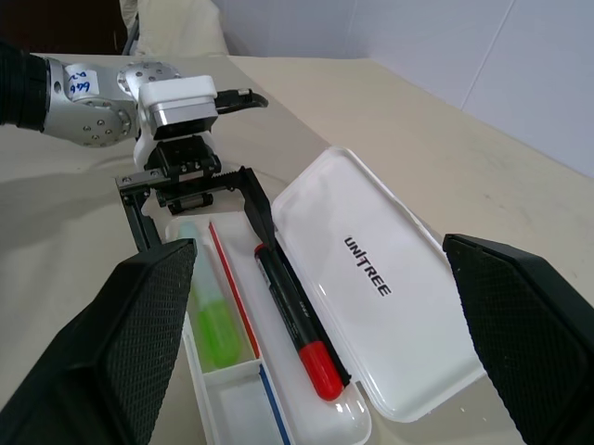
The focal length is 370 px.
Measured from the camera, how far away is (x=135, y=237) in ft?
0.858

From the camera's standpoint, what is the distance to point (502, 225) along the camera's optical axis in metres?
0.426

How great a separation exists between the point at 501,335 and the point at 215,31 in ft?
3.782

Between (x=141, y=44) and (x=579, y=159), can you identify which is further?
(x=141, y=44)

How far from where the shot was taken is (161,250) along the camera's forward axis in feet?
0.280

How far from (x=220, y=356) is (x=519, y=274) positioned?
0.645 ft

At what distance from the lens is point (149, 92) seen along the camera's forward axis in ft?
0.766

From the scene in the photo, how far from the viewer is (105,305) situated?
0.064m

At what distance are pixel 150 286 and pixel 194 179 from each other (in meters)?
0.226

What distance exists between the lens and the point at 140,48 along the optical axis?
113.1 cm

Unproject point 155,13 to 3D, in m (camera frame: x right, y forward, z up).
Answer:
(-0.409, 1.081, 0.620)

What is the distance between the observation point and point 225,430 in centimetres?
20.4

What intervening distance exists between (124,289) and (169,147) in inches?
8.62

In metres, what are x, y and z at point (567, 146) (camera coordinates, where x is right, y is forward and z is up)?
(0.447, 0.593, 0.122)

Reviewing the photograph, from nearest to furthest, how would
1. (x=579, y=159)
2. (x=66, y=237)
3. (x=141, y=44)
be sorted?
(x=66, y=237), (x=579, y=159), (x=141, y=44)

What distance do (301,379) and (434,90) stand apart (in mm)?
704

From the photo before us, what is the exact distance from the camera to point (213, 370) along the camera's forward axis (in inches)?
9.12

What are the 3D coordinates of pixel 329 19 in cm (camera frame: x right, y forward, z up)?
(9.3, 94.4, 52.4)

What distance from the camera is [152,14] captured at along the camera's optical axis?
3.558 feet

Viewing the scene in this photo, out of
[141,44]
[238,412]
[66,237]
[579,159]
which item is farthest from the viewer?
[141,44]

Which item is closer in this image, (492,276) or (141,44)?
(492,276)

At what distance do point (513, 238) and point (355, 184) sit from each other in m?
0.236

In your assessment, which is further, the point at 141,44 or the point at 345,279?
the point at 141,44
